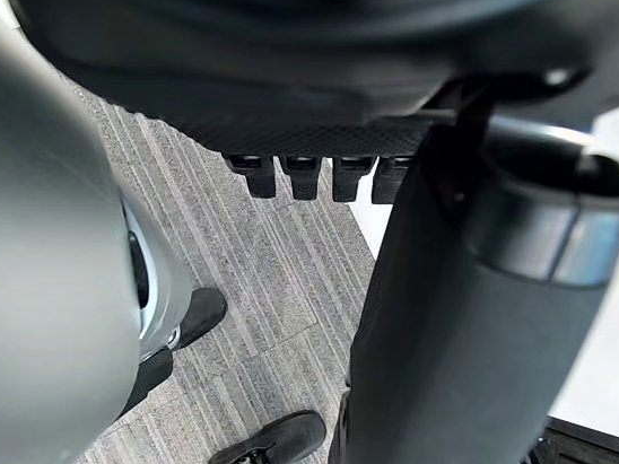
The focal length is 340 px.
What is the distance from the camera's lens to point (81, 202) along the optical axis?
6.5 cm

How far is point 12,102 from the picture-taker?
55mm

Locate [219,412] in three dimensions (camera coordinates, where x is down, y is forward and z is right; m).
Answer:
(0.285, 0.518, -0.141)

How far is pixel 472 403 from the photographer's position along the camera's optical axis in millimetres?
44

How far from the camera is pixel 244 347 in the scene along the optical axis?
21.37 inches

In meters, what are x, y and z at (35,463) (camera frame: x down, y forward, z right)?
(0.045, 0.064, -0.054)

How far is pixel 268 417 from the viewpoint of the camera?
1.733 feet

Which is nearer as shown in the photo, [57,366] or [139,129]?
[57,366]

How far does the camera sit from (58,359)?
61mm

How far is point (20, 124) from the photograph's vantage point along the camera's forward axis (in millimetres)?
55

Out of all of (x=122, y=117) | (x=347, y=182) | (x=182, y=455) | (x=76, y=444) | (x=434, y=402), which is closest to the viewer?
(x=434, y=402)

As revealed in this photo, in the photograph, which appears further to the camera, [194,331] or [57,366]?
[194,331]

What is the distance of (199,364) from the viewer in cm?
52.7

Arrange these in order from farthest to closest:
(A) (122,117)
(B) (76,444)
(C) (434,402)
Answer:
(A) (122,117), (B) (76,444), (C) (434,402)

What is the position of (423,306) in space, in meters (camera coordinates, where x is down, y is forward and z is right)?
(0.010, 0.043, 0.015)

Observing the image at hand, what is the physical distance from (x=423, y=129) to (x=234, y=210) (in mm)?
533

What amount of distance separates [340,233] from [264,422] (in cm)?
34.3

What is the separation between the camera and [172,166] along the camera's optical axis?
58.0 cm

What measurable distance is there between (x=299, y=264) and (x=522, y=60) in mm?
551

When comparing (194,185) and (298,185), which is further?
(194,185)

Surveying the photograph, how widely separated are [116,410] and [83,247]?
5.4cm

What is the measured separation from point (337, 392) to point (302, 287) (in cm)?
18.9

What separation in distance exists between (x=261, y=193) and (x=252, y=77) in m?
0.11
